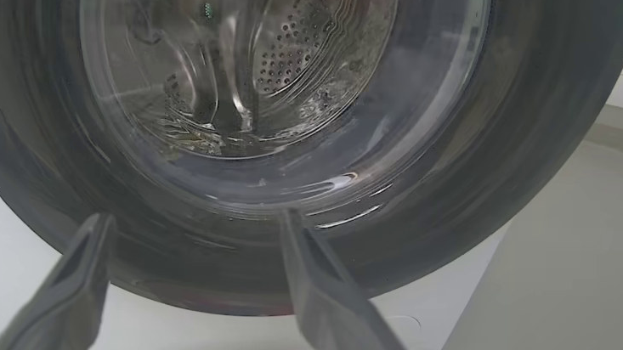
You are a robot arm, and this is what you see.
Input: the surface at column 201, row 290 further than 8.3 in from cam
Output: yes
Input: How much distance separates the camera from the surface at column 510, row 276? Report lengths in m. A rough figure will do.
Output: Estimated at 0.91 m.
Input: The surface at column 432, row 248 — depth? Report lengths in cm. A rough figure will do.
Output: About 42 cm from the camera.
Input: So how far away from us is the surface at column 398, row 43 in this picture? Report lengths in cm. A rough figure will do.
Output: About 41 cm.
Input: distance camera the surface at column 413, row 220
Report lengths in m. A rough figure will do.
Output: It's roughly 0.42 m from the lens.
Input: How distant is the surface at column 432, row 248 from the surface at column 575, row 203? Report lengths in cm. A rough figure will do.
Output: approx 95 cm
